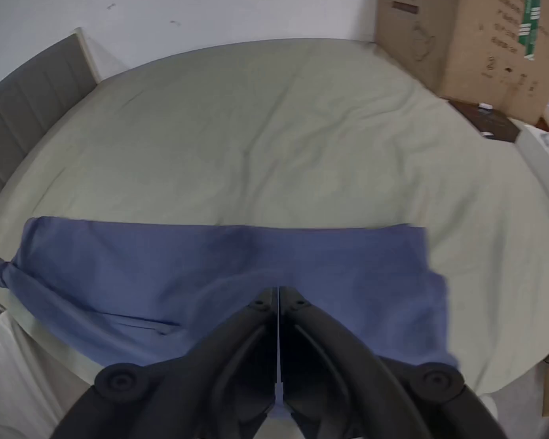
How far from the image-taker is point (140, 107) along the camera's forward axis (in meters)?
0.559

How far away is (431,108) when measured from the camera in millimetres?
453

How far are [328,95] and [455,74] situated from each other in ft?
1.168

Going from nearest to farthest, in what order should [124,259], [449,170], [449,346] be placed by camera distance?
[449,346] → [124,259] → [449,170]

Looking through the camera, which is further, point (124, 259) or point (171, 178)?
point (171, 178)

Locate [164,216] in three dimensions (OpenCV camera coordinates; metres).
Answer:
(-0.156, -0.002, 0.295)

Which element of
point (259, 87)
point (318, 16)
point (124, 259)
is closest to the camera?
point (124, 259)

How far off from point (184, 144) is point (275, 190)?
0.745ft

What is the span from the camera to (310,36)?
2.279ft

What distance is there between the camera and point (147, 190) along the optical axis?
32.9 centimetres

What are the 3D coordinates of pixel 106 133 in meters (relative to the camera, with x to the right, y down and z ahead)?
(-0.469, -0.226, 0.477)

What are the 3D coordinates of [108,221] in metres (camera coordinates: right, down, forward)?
(-0.259, 0.009, 0.291)

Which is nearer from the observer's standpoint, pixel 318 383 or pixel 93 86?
pixel 318 383

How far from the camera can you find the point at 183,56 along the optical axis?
75.6cm

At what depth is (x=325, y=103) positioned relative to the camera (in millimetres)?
469

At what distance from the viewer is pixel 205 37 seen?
72.8 centimetres

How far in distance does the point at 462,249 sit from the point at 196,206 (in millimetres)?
383

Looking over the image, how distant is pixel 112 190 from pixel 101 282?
0.180m

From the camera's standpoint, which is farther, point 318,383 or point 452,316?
point 452,316

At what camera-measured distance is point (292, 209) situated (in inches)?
11.67

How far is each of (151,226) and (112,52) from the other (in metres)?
1.185

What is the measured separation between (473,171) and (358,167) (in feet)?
0.884

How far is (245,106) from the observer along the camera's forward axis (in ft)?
1.594
